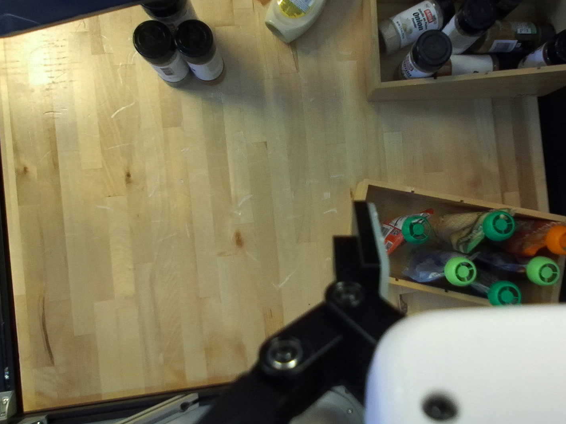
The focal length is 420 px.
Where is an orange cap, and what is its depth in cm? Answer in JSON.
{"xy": [563, 238], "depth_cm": 45.0}
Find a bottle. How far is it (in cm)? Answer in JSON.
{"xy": [193, 38], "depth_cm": 48.0}
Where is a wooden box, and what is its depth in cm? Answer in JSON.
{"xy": [414, 89], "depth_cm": 55.7}
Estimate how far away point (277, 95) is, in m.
0.598
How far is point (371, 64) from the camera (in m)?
0.557
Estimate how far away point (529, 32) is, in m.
0.570
